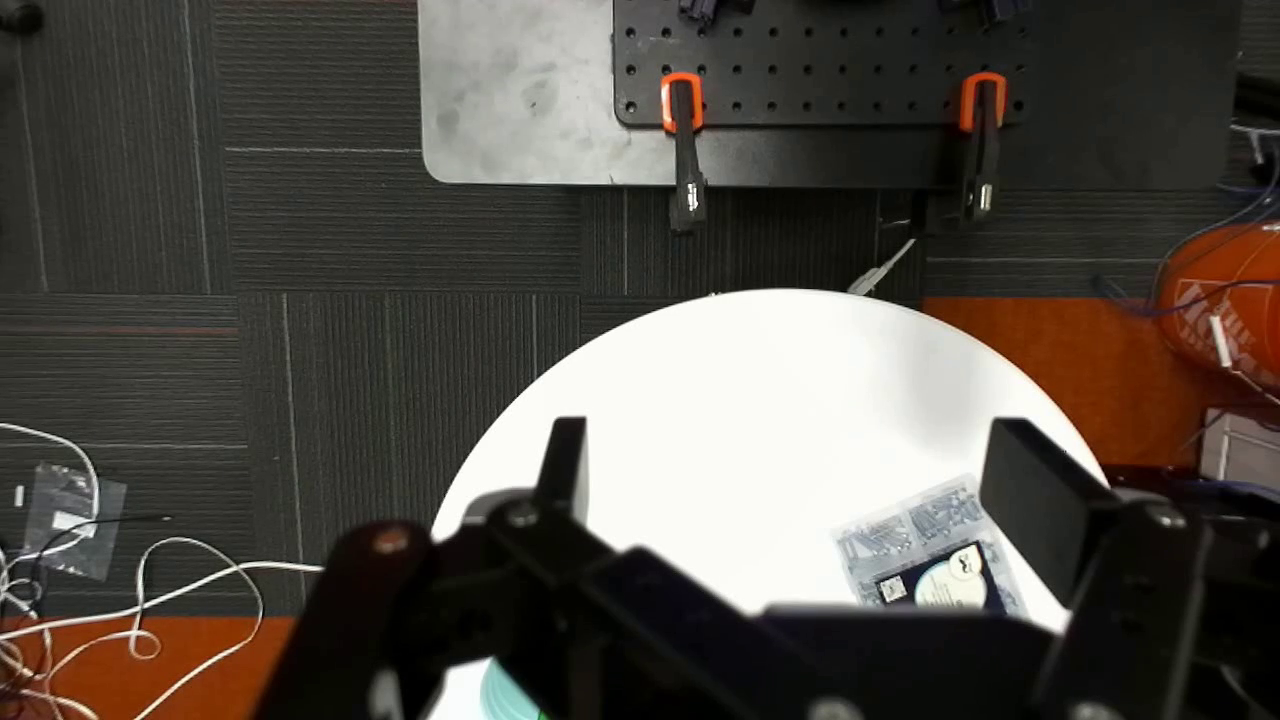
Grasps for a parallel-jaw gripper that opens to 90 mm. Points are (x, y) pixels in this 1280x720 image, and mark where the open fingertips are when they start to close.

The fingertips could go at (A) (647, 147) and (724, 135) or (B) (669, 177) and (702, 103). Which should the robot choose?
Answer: A

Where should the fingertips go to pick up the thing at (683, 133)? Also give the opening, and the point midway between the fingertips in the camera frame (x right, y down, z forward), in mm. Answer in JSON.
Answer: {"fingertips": [[661, 156], [712, 154]], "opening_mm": 37, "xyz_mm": [30, -149, 530]}

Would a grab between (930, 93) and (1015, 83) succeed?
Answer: No

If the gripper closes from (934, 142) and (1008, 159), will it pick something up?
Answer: Yes

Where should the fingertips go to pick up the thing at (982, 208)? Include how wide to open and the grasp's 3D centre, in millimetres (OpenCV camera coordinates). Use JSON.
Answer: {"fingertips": [[930, 155], [1013, 148]], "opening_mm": 59, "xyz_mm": [234, -150, 527]}

